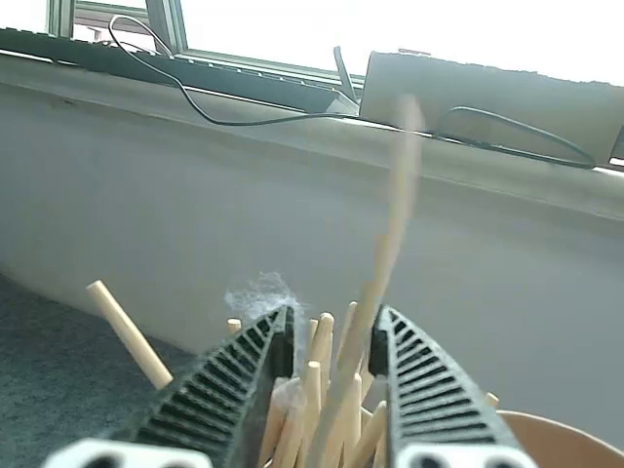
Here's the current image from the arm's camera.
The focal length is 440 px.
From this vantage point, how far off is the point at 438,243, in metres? around 0.37 m
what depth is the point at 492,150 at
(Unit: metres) around 0.32 m
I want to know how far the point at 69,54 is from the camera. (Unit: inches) around 16 in
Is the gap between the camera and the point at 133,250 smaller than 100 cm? yes
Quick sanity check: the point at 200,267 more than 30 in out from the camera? no
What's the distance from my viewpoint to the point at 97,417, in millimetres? around 368 mm
